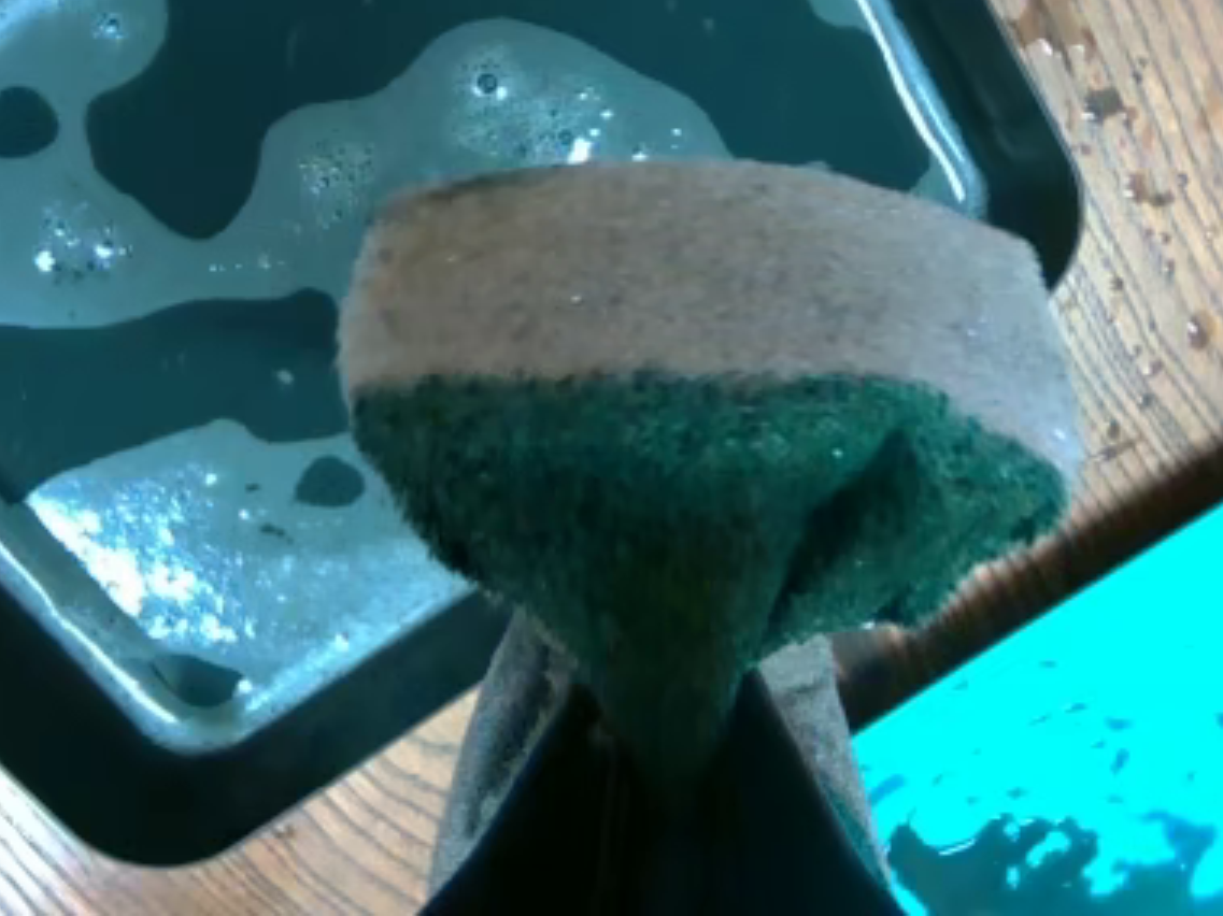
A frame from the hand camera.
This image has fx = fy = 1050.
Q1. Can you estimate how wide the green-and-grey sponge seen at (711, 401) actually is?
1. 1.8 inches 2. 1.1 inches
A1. 1.

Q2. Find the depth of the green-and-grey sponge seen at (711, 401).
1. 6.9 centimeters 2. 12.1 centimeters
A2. 1.

